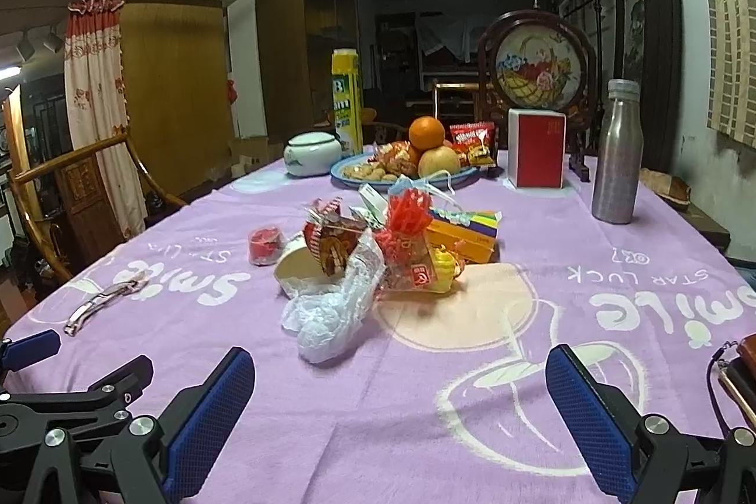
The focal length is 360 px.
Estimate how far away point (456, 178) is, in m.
0.66
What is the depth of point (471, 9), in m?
4.46
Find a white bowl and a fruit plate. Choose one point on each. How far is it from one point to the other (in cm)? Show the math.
White bowl: pixel (311, 154), depth: about 77.1 cm
Fruit plate: pixel (460, 178), depth: about 66.6 cm
Gap in the image plane: about 32.3 cm
Depth gap = 77.1 - 66.6 = 10.5 cm
Straight-line distance = sqrt(gap in the image plane^2 + depth gap^2) = sqrt(32.3^2 + 10.5^2) = 34.0 cm
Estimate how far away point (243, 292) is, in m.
0.36
